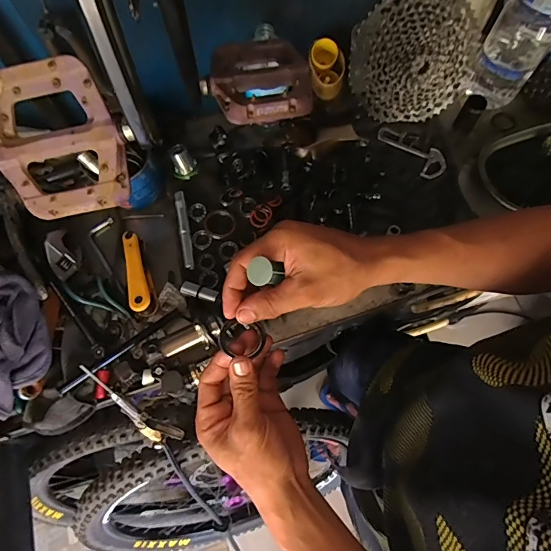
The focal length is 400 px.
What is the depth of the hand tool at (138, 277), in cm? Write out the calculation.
Edges: (133, 232), (141, 312)
Real size across the view ≈ 11.9 cm
Apparent size = √((141 - 133)² + (312 - 232)²) = 80 px
Distance = focal length × real size / apparent size = 400 × 11.9 / 80 = 59.5 cm
